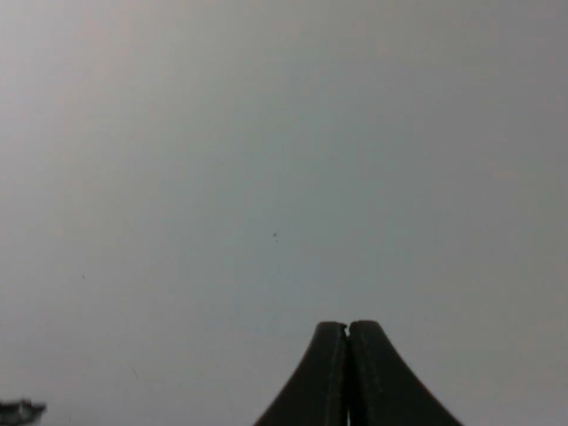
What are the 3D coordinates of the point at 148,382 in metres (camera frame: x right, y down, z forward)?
(-0.158, 0.199, 0.645)

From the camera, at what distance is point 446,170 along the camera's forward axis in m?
0.532

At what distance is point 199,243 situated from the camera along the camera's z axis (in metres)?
0.620

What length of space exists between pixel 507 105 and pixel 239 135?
0.284 meters

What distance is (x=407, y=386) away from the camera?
8.5cm

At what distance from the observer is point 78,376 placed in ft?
2.210

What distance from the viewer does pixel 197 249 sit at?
62.1 centimetres

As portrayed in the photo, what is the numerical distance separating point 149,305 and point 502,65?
0.465 meters

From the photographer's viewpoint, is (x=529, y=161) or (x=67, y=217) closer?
(x=529, y=161)

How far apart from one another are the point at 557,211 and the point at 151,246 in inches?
17.35

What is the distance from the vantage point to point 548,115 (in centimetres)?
50.0

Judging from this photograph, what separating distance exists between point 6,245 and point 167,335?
0.239m

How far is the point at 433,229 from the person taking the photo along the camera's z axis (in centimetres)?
53.6

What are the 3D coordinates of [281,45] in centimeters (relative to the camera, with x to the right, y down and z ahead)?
(-0.2, -18.1, 58.5)

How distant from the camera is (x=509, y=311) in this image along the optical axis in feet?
1.691

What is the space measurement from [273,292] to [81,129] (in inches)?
11.88

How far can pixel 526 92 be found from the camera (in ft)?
1.660

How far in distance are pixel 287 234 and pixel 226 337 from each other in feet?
0.455

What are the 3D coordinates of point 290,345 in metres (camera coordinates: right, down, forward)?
(0.007, 0.146, 0.590)
